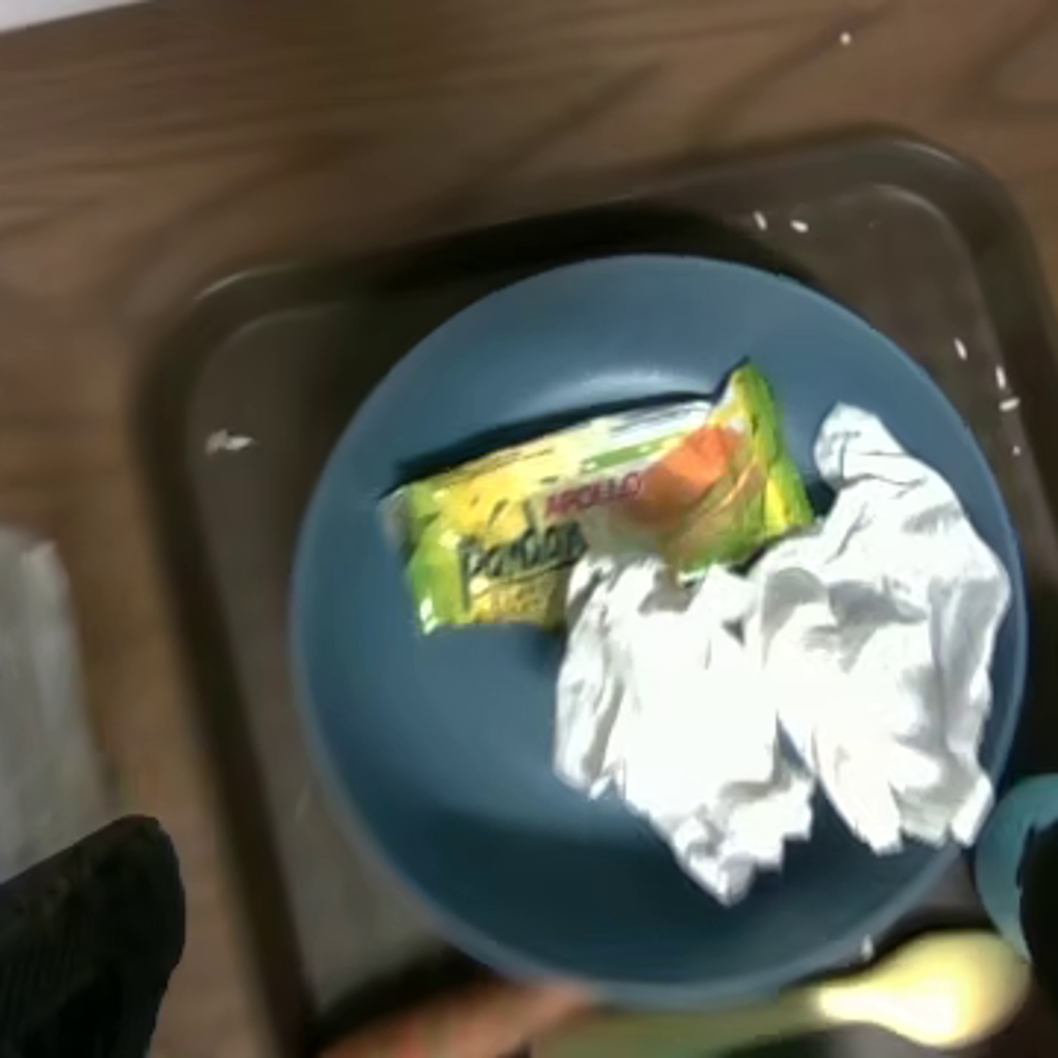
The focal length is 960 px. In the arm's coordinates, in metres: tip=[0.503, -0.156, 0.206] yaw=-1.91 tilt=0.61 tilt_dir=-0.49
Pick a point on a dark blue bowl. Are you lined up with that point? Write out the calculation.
Dark blue bowl: at (448, 739)
Where the gripper would land, going straight down: (523, 732)
Gap right in the image ≈ -0.023 m
Gap up in the image ≈ -0.002 m
Image right, in the arm's axes = (cos(yaw), sin(yaw)) = (cos(-1.91), sin(-1.91)) = (-0.333, -0.943)
Image up, in the arm's axes = (-sin(yaw), cos(yaw)) = (0.943, -0.333)
Move = gap right · image right + gap up · image up = -0.023 · (-0.333, -0.943) + (-0.002) · (0.943, -0.333) = (0.006, 0.022) m
Target = tip + move = (0.503, -0.156) + (0.006, 0.022) = (0.509, -0.134) m
Distance to move = √(0.006² + 0.022²) = 0.023 m
Lined up (within 0.02 m)? 0.023 ≥ 0.02, so no
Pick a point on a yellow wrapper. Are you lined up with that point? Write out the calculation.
Yellow wrapper: at (592, 509)
Where the gripper would land, going straight down: (523, 732)
Gap right in the image ≈ 0.018 m
Gap up in the image ≈ 0.068 m
Image right, in the arm's axes = (cos(yaw), sin(yaw)) = (cos(-1.91), sin(-1.91)) = (-0.333, -0.943)
Image up, in the arm's axes = (-sin(yaw), cos(yaw)) = (0.943, -0.333)
Move = gap right · image right + gap up · image up = 0.018 · (-0.333, -0.943) + 0.068 · (0.943, -0.333) = (0.058, -0.040) m
Target = tip + move = (0.503, -0.156) + (0.058, -0.040) = (0.561, -0.196) m
Distance to move = √(0.058² + (-0.040)²) = 0.070 m
Lined up (within 0.02 m)? 0.070 ≥ 0.02, so no
